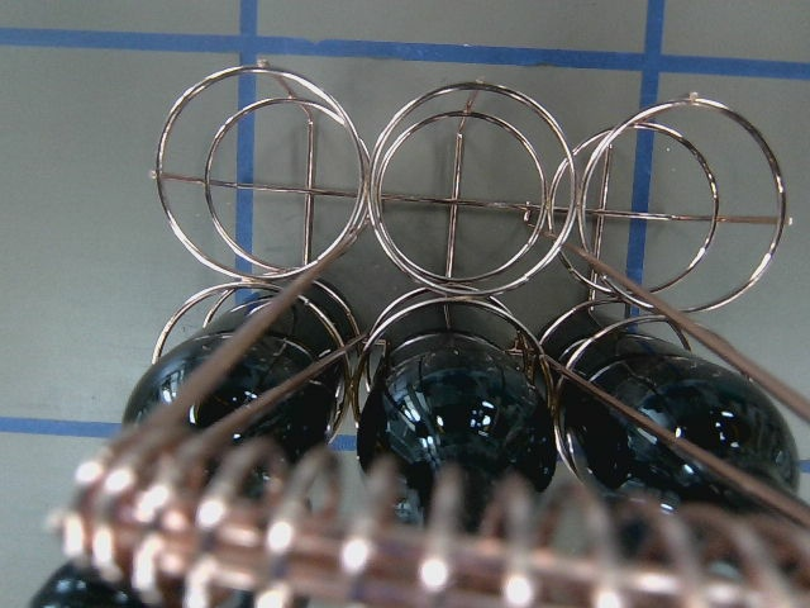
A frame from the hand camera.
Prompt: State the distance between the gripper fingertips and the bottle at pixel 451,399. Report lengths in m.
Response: The bottle at pixel 451,399 sits 0.040m from the gripper's fingertips.

